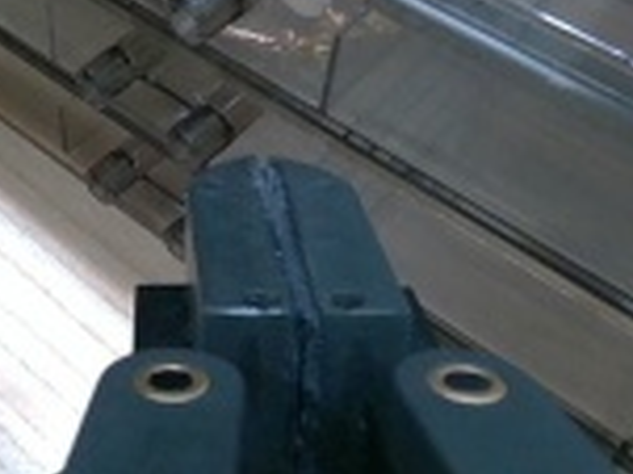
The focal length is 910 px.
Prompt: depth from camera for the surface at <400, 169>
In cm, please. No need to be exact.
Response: About 16 centimeters

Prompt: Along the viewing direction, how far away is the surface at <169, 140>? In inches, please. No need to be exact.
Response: About 7 inches

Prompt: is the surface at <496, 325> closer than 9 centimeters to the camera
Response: No

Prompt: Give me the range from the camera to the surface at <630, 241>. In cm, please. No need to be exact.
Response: About 14 centimeters

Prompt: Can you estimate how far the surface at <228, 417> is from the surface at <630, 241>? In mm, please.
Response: About 87 millimeters

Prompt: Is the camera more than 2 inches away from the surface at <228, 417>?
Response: Yes

